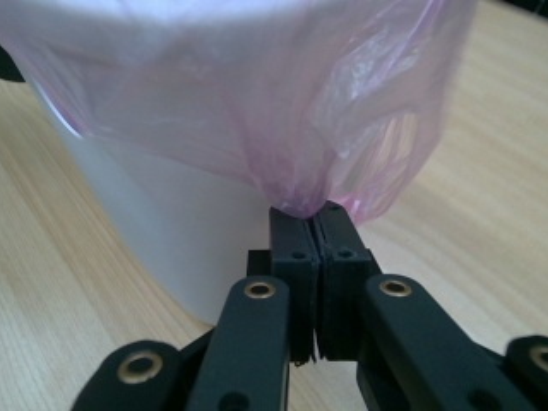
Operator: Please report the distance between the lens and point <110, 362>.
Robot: 2.2 in.
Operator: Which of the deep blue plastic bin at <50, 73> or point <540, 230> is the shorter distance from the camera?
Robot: Not in this picture.
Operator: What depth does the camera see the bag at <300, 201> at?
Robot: 4.4 in.
